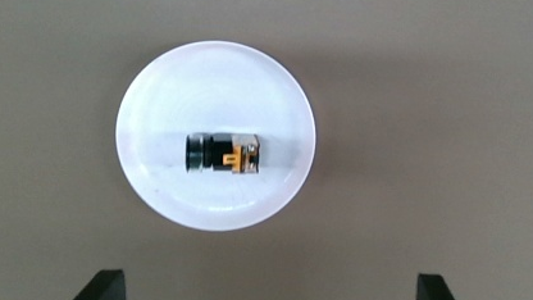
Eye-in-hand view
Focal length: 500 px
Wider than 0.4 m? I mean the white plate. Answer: Nope
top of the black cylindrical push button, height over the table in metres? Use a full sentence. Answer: Measured up from the table, the highest point of the black cylindrical push button is at 0.037 m.
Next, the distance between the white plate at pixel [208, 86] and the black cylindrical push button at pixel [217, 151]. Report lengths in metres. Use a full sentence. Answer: Measured point to point, the white plate at pixel [208, 86] and the black cylindrical push button at pixel [217, 151] are 0.063 m apart.
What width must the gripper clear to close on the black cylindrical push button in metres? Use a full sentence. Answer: The true width of the black cylindrical push button is 0.034 m.
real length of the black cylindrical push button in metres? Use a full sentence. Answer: In real life, the black cylindrical push button is about 0.066 m long.
